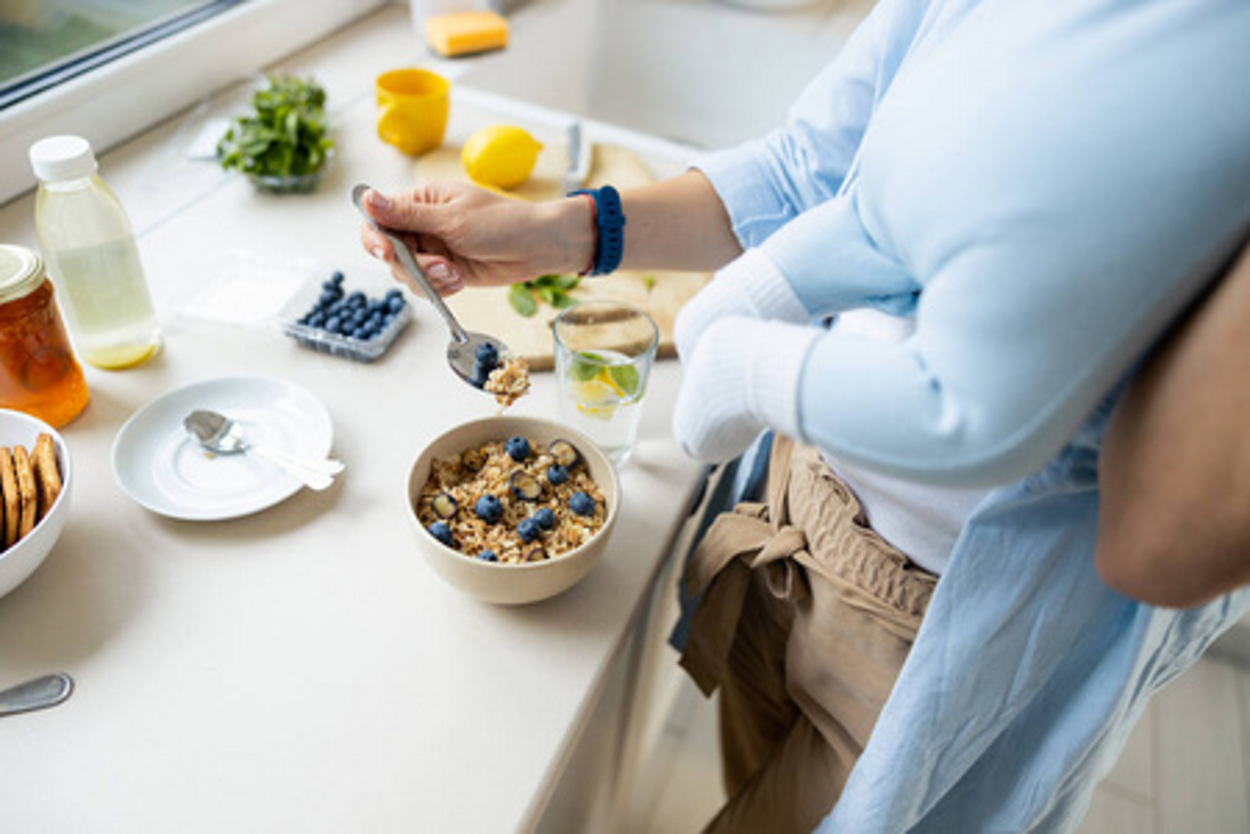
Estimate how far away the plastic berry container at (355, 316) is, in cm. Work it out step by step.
Endpoints: (283, 331), (412, 314)
Actual size ≈ 12.5 cm
Size in pixels = √((412 − 283)² + (331 − 314)²) = 130 px
Focal length ≈ 870 px
Depth = focal length × actual size ÷ size in pixels = 870 × 12.5 ÷ 130 = 83.7 cm
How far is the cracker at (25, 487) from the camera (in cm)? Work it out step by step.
Endpoints: (21, 446), (26, 535)
Actual size ≈ 6.1 cm
Size in pixels = √((26 − 21)² + (535 − 446)²) = 89 px
Depth = focal length × actual size ÷ size in pixels = 870 × 6.1 ÷ 89 = 59.6 cm
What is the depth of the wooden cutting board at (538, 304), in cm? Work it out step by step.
Endpoints: (413, 170), (675, 170)
Actual size ≈ 29.4 cm
Size in pixels = 675 − 413 = 262 px
Depth = focal length × actual size ÷ size in pixels = 870 × 29.4 ÷ 262 = 97.6 cm
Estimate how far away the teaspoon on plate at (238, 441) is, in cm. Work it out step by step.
Endpoints: (183, 420), (334, 481)
Actual size ≈ 13.5 cm
Size in pixels = √((334 − 183)² + (481 − 420)²) = 163 px
Depth = focal length × actual size ÷ size in pixels = 870 × 13.5 ÷ 163 = 72.1 cm
